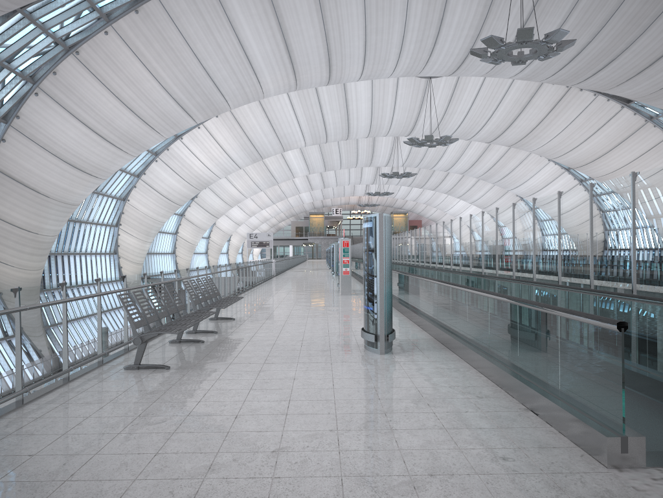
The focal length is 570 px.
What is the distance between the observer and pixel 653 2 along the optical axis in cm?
2643

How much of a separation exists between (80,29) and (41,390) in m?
22.7

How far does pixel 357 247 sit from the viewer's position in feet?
176

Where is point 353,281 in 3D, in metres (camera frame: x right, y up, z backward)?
(1.02, -1.54, -27.01)

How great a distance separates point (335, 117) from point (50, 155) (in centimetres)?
2357

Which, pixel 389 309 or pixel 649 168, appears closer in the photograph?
pixel 389 309

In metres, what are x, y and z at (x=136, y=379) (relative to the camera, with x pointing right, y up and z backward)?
(-2.12, -1.42, -6.25)

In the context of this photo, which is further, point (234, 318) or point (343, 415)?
point (234, 318)

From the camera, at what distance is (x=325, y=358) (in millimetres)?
7378

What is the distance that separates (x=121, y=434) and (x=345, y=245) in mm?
14336

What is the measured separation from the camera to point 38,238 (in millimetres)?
30921

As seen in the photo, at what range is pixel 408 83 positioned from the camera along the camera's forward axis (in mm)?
43121

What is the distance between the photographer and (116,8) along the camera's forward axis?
2358cm

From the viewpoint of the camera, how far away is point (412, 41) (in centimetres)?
2937

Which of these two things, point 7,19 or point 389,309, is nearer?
point 389,309

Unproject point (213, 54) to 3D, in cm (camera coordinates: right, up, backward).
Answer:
(-563, 929, -2751)

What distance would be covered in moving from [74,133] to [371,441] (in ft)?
92.2

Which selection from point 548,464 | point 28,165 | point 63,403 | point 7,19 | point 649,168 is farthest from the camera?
point 649,168

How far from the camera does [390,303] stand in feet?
25.7

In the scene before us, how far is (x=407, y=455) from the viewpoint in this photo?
384cm

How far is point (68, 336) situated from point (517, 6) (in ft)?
88.0

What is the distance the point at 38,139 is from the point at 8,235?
18.3 ft

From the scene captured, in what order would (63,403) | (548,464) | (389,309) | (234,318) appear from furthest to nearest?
(234,318), (389,309), (63,403), (548,464)
